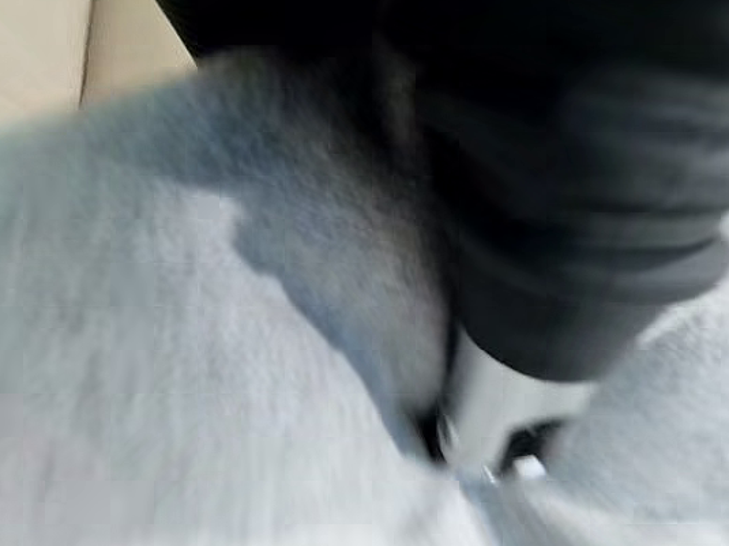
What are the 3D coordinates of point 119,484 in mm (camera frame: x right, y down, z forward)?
(-40, 34, 68)

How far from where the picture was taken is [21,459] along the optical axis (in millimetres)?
66

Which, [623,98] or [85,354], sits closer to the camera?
[623,98]

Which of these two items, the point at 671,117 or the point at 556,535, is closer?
the point at 671,117

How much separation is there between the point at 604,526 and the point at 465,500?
3.2 cm

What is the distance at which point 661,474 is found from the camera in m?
0.087

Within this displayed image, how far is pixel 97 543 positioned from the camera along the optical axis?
64mm

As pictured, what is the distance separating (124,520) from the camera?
0.217 feet

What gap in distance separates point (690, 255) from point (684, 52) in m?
0.028

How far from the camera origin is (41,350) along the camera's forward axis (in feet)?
0.247

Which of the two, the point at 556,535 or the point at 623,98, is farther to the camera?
the point at 556,535

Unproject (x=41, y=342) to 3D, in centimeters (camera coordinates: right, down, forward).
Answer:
(-5.6, 1.2, 7.6)

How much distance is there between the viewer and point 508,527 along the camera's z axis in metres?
0.088

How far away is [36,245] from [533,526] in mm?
115

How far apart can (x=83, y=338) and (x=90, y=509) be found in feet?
0.094

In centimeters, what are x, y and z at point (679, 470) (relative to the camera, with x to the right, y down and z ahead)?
(6.7, 4.2, 8.6)

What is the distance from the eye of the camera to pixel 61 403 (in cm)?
7.2

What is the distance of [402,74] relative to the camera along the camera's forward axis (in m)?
0.072

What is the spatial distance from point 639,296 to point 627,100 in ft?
0.092

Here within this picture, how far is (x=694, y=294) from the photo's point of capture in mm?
62

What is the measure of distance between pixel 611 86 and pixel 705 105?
0.010 m
